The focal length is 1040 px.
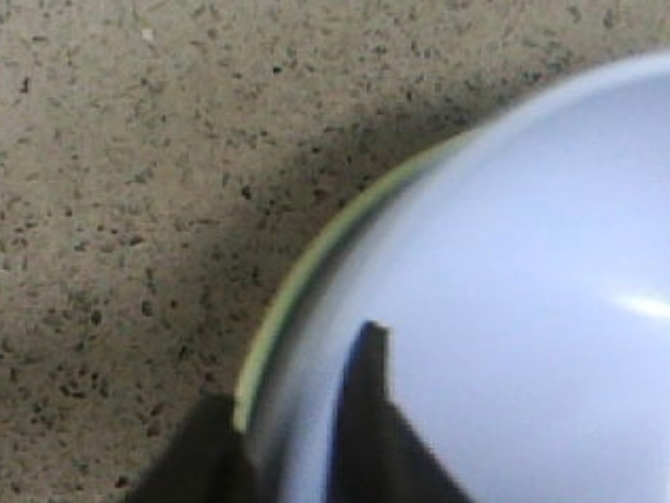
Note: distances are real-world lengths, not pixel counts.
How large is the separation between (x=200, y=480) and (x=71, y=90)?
0.475ft

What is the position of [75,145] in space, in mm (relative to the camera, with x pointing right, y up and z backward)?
(-56, 23, -222)

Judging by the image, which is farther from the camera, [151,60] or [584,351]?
[151,60]

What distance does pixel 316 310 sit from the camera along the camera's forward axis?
17.8cm

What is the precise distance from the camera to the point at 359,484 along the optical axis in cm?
10.6

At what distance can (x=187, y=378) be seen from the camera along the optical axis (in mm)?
215

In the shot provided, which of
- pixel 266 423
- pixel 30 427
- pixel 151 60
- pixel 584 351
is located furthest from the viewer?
pixel 151 60

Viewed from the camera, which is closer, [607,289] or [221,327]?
[607,289]

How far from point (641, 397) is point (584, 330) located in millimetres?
16

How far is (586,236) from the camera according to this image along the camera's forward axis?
6.45 inches

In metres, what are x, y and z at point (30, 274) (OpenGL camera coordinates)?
(-0.063, -0.005, -0.215)

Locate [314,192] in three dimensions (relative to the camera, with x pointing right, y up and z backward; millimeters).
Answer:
(-4, 13, -227)

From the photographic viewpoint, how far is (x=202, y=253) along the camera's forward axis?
0.726ft

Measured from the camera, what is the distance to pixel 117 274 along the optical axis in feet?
0.713

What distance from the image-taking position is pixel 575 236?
0.537 ft

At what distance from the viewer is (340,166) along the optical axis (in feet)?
0.753

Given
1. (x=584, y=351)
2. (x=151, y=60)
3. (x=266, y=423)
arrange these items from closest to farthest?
(x=266, y=423) → (x=584, y=351) → (x=151, y=60)

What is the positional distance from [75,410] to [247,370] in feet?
0.122

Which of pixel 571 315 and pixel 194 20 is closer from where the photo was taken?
pixel 571 315

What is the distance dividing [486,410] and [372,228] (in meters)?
0.036

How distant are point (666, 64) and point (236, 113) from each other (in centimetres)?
10.5

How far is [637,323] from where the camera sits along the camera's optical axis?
17.3 cm
